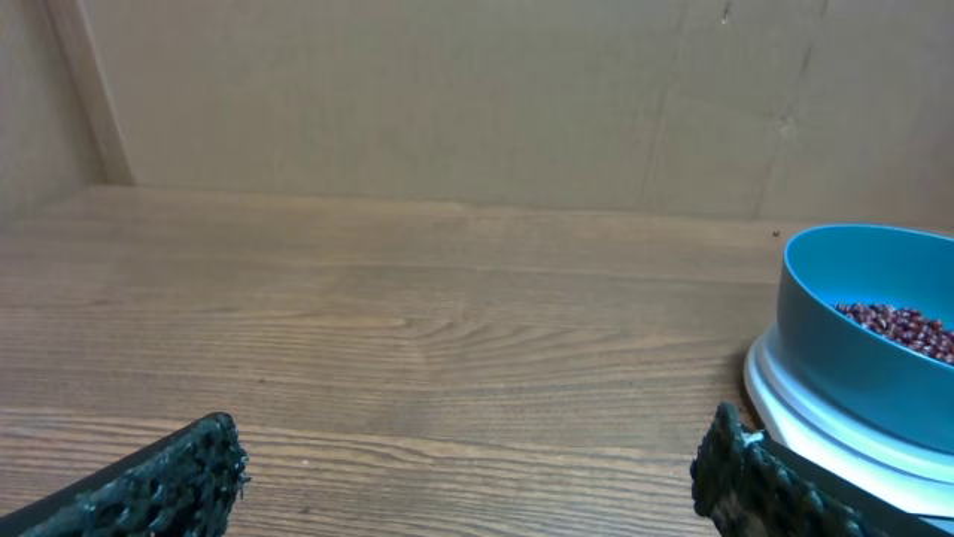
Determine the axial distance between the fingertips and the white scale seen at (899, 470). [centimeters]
About 11.3 cm.
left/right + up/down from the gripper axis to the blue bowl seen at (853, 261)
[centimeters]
In gripper coordinates, pointing the fingers straight at the blue bowl seen at (853, 261) calls for a shift of 26.9 cm to the right and 7.5 cm down.
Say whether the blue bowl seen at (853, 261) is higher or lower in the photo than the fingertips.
The blue bowl seen at (853, 261) is higher in the photo.
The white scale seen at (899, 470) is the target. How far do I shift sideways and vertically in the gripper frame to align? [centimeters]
It's 22.5 cm to the right and 13.7 cm down in the gripper's frame.
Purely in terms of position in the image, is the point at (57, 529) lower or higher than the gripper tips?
In the image, the point at (57, 529) appears lower than the gripper tips.
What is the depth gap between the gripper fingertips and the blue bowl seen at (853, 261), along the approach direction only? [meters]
Still 0.243 m.
